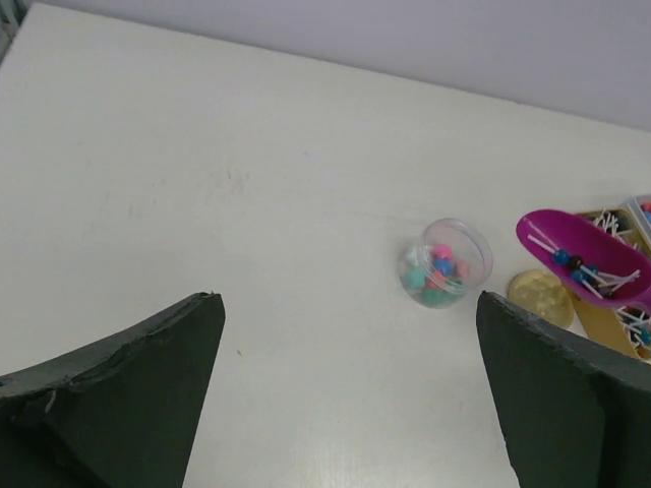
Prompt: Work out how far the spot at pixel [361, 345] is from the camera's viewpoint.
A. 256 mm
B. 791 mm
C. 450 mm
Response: C. 450 mm

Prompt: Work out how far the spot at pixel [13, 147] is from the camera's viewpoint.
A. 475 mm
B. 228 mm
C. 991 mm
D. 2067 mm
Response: A. 475 mm

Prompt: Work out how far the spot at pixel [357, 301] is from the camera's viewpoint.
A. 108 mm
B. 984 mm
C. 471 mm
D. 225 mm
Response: C. 471 mm

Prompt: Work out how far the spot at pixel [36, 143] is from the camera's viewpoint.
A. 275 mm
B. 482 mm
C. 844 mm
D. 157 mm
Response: B. 482 mm

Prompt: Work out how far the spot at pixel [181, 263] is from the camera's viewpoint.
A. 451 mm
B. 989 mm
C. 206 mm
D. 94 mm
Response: A. 451 mm

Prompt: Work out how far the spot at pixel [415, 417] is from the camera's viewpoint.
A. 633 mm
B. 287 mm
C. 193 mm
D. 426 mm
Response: D. 426 mm

